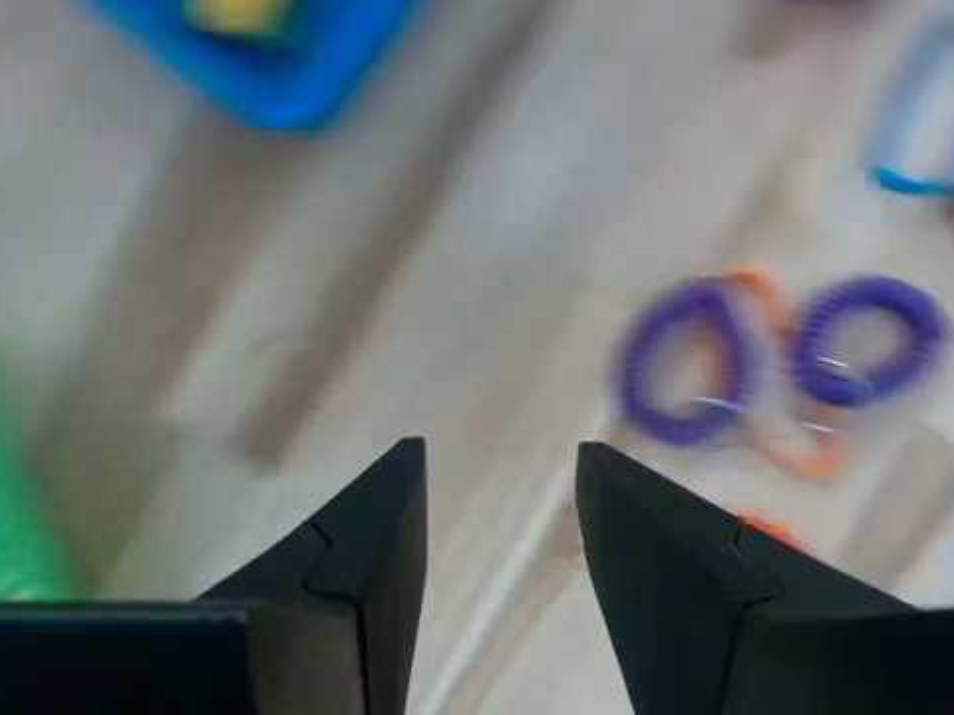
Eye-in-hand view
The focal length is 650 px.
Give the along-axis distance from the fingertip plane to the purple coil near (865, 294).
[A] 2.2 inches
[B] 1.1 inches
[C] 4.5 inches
C
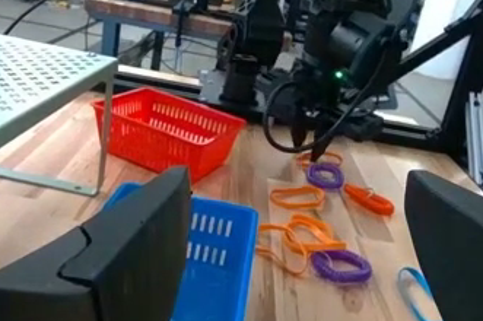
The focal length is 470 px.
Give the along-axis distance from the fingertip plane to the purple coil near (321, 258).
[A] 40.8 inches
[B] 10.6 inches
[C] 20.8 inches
B
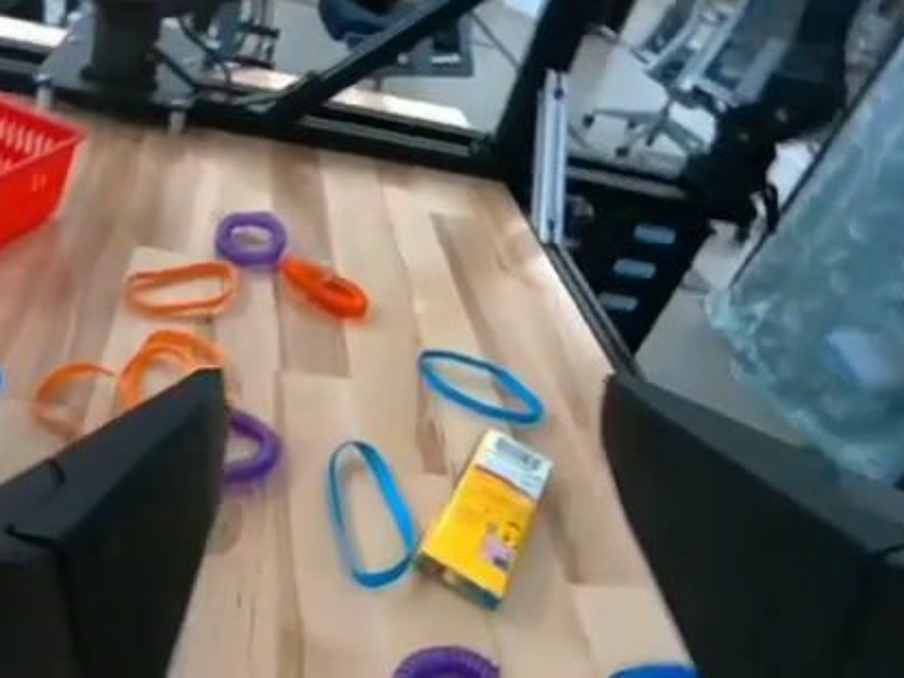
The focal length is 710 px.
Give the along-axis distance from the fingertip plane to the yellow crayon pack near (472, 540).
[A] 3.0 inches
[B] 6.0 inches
B
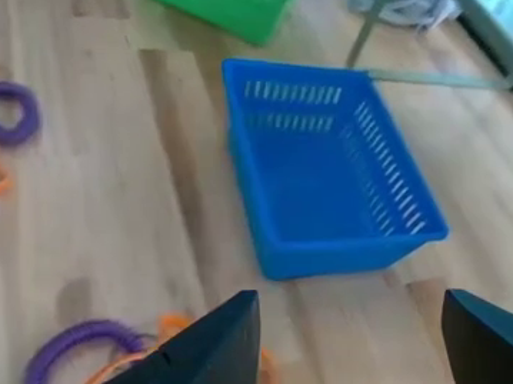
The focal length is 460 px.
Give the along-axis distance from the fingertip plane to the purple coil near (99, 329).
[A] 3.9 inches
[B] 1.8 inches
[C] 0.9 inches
A
